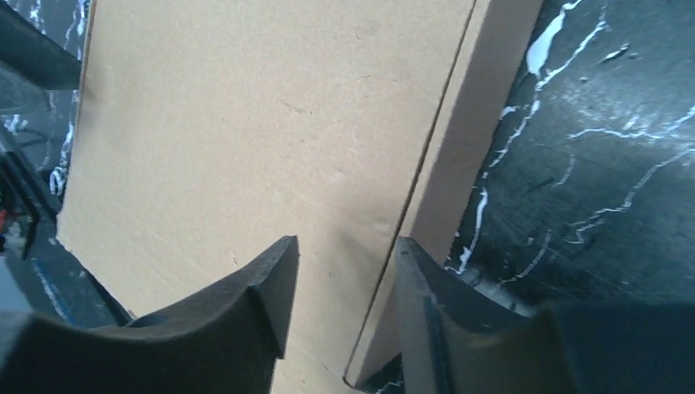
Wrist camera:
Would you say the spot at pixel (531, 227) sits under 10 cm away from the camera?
no

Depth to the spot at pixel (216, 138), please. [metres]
It's 0.211 m away.

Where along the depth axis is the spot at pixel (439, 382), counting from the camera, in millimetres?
It's roughly 71 mm from the lens.

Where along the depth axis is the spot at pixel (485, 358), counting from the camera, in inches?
1.8 in or so.

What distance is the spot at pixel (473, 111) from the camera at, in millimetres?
That's 157 mm.

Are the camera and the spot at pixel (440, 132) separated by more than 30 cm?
no

